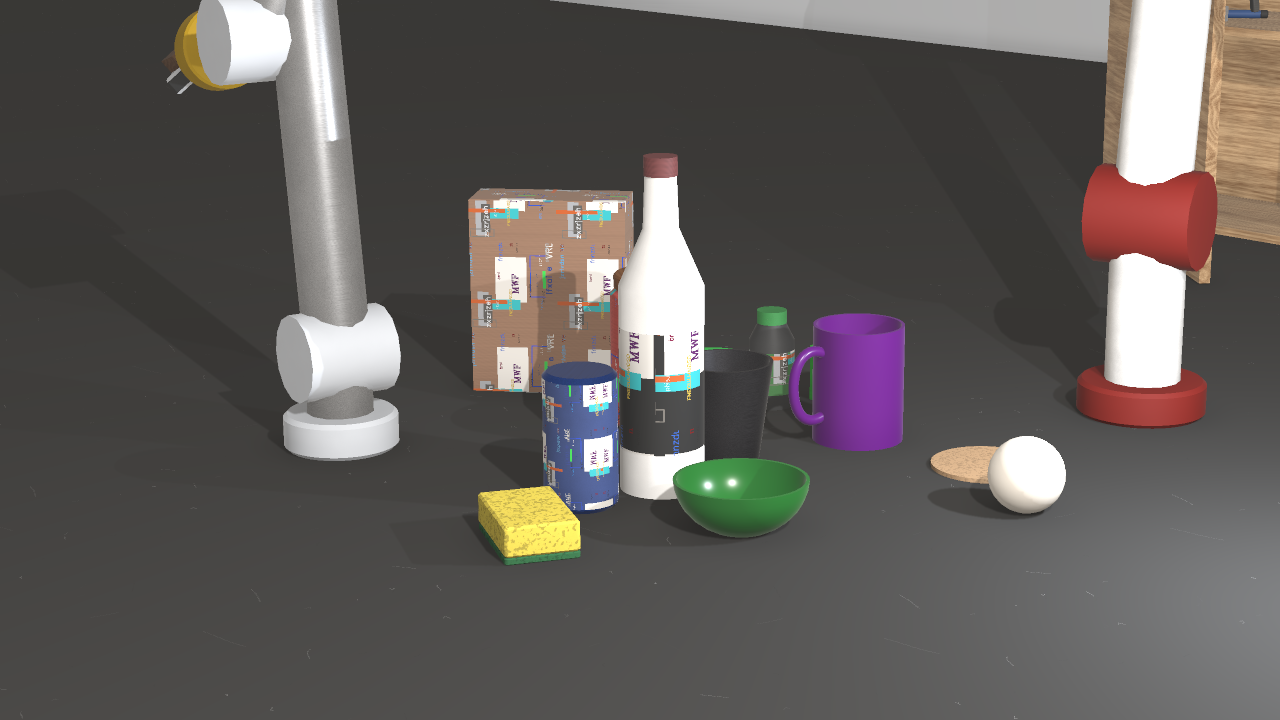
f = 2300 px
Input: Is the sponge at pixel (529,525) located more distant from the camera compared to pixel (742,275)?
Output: No
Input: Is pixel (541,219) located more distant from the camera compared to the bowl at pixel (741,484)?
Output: Yes
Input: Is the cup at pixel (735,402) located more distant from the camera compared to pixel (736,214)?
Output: No
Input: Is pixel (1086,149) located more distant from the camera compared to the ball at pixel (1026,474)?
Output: Yes
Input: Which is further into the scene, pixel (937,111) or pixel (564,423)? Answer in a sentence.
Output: The more distant is pixel (937,111).
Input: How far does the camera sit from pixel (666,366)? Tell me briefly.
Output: 2.00 meters, roughly.
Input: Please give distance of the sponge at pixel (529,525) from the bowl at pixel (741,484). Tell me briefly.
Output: Estimated: 0.22 meters.
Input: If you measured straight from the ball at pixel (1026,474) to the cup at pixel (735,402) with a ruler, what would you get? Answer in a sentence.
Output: The distance is about 0.29 meters.
